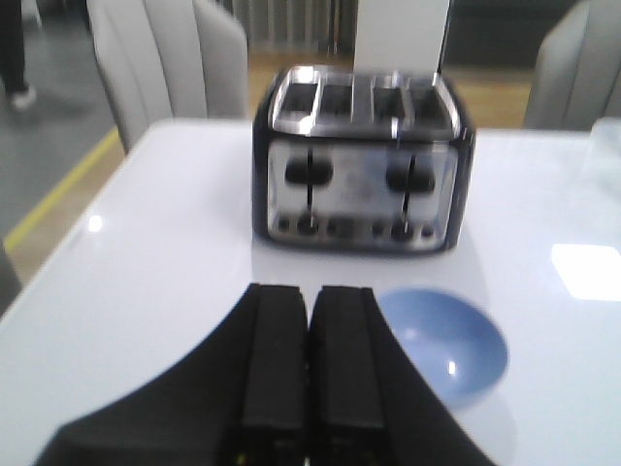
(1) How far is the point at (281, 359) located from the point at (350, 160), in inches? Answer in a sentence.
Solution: A string stretched from the point at (281, 359) to the point at (350, 160) would measure 18.0 in.
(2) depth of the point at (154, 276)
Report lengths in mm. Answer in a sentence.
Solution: From where the picture was taken, the point at (154, 276) is about 576 mm away.
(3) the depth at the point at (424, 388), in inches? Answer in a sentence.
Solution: The distance from the camera to the point at (424, 388) is 3.1 in.
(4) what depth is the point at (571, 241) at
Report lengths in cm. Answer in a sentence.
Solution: The estimated depth of the point at (571, 241) from the camera is 64.7 cm.
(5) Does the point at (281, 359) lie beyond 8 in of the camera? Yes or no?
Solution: no
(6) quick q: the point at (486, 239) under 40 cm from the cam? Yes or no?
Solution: no
